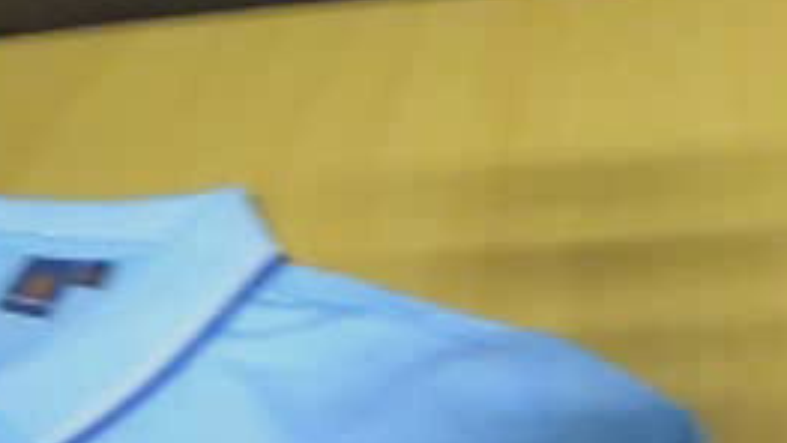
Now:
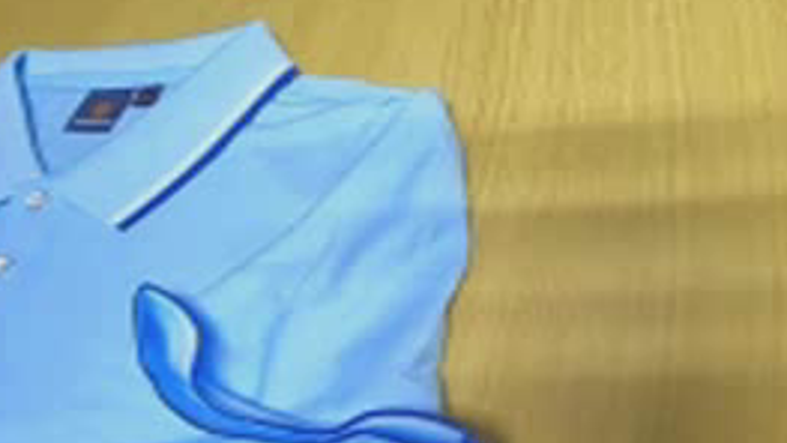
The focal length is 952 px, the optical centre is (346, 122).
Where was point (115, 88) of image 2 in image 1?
[58, 258]
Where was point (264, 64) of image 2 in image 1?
[243, 248]
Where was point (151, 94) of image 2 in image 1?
[101, 271]
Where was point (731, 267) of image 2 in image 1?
out of view
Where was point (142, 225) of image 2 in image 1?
out of view
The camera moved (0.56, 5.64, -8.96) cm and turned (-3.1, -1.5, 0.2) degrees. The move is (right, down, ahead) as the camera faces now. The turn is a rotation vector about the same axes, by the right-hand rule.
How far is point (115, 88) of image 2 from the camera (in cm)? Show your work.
Same point in image 1: (58, 258)
Lens distortion: too large to triangulate
Estimated depth ≈ 46.4 cm
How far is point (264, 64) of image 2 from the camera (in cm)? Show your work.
Same point in image 1: (243, 248)
Lens distortion: too large to triangulate
Estimated depth ≈ 43.1 cm
